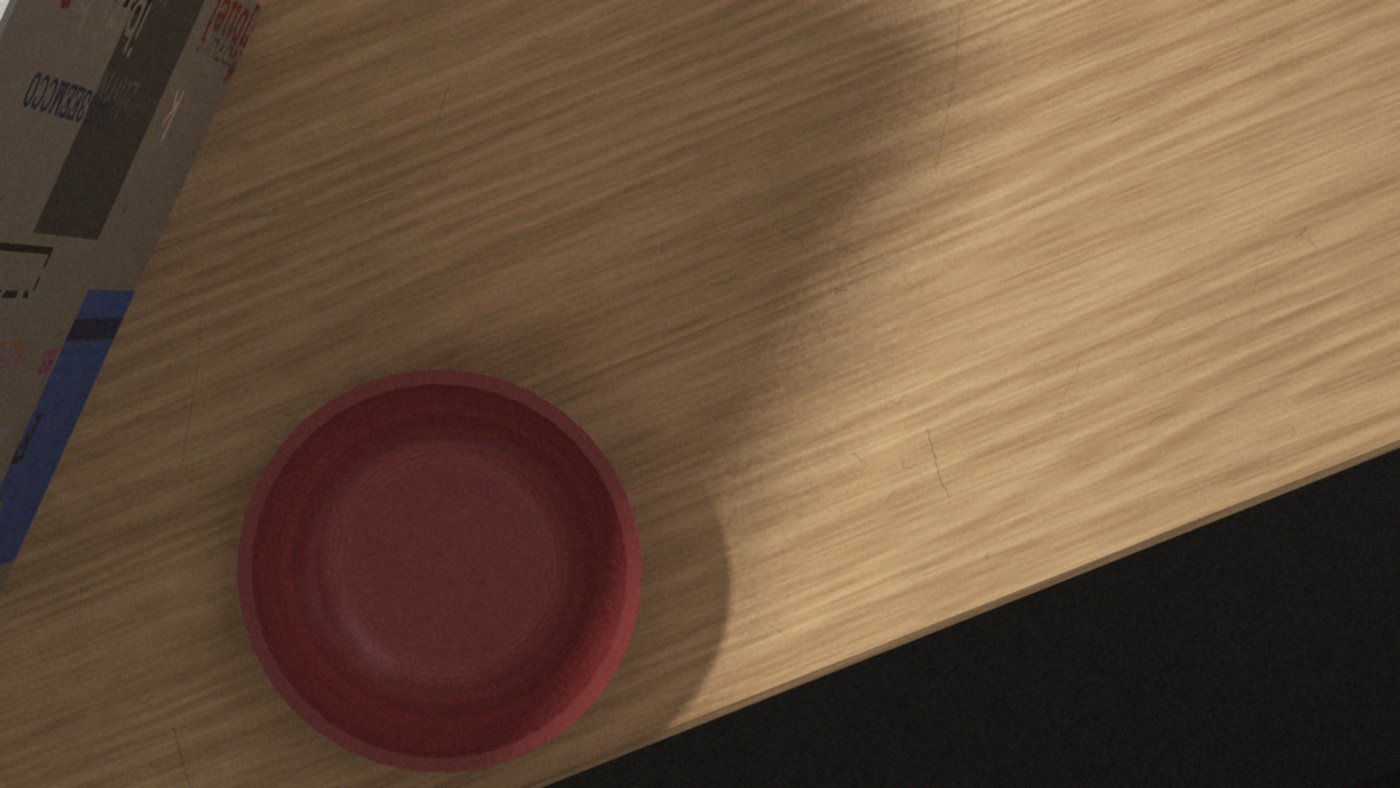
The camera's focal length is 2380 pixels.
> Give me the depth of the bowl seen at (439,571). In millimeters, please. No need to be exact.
~505 mm.
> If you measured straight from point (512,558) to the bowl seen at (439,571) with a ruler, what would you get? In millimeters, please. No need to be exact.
~16 mm.
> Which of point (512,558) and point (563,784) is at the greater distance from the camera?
Point (563,784).
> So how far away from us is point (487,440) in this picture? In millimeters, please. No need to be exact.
~501 mm.
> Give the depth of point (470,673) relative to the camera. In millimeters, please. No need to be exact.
~505 mm.
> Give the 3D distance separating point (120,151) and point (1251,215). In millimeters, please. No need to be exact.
~234 mm.
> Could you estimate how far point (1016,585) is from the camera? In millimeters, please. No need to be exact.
~509 mm.
